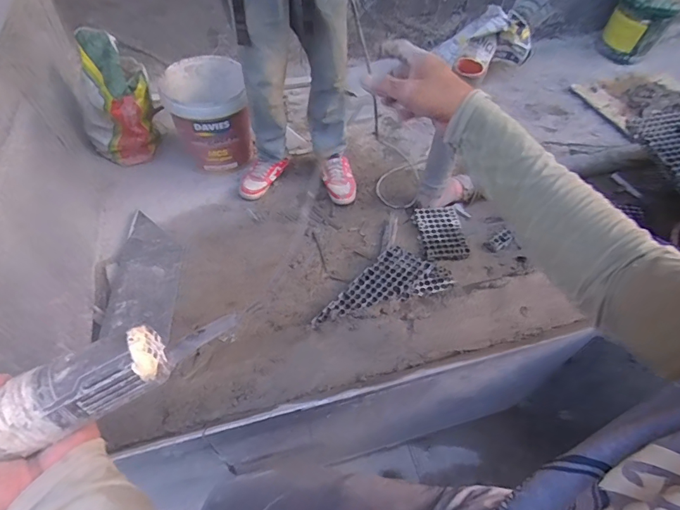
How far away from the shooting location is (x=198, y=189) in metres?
1.638

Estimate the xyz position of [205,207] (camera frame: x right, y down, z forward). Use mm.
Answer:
(-497, -176, 1553)

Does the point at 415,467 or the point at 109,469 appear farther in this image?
the point at 415,467

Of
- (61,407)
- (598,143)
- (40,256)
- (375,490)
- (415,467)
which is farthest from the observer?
(598,143)

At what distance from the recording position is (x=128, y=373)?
1.069 ft

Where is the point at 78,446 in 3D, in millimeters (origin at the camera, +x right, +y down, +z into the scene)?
(-206, 151, 331)

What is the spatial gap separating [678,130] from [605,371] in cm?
113.9

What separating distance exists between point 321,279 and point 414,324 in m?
0.767

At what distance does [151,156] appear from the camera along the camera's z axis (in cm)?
171.6

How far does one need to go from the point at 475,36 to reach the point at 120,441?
7.004ft

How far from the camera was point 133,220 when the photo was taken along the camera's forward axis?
4.794ft

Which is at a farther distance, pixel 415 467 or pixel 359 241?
pixel 359 241

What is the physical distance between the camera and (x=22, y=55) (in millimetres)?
1255

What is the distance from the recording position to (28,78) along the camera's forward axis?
4.160ft

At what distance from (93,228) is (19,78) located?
467 mm

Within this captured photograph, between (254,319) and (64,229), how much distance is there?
1.972 feet

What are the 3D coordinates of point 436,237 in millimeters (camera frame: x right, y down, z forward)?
(335, -60, 1460)

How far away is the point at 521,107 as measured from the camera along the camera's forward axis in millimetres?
2164

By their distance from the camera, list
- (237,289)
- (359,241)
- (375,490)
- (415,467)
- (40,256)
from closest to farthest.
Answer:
(375,490) < (415,467) < (40,256) < (237,289) < (359,241)

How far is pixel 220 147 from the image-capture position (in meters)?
1.537

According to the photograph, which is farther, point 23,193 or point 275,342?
point 23,193

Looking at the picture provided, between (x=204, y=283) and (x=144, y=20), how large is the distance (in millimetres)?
1279

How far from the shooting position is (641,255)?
375 millimetres
